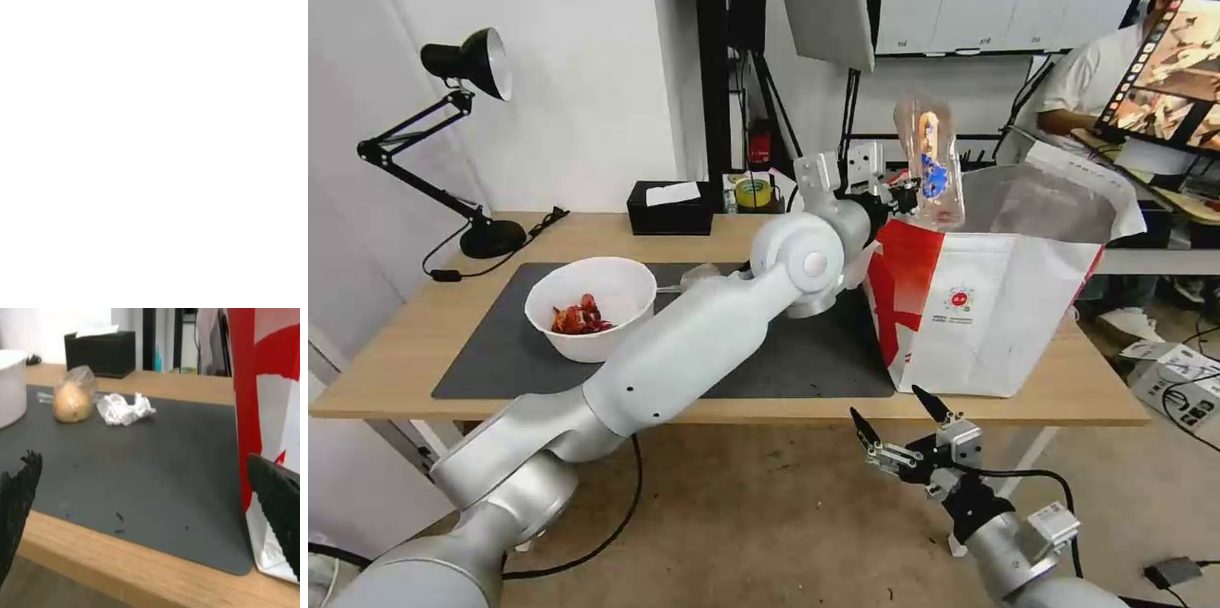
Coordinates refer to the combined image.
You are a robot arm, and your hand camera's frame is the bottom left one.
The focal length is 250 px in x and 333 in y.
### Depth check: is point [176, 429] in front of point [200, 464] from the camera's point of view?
Nope.

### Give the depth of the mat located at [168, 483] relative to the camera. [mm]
The photo places the mat located at [168, 483] at a depth of 351 millimetres.

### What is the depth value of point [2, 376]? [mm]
Point [2, 376] sits 441 millimetres from the camera.

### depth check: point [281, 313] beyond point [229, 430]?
Nope.

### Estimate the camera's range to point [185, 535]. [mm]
The photo places point [185, 535] at a depth of 278 millimetres.

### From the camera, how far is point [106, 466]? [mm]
Along the camera's viewing axis, point [106, 466] is 379 millimetres out.

